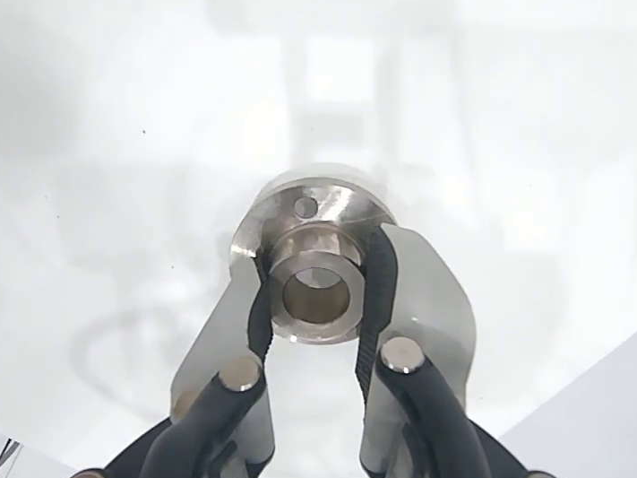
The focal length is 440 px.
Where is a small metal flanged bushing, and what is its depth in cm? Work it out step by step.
Location: (308, 229)
Endpoints: (279, 334), (330, 177)
Size in the image = sqrt((330 - 279)^2 + (334 - 177)^2) = 165 px
Physical size ≈ 5.0 cm
Distance = focal length * physical size / size in the image = 440 * 5.0 / 165 = 13.3 cm
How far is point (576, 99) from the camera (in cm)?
12.4
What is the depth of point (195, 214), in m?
0.142
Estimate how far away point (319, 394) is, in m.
0.177
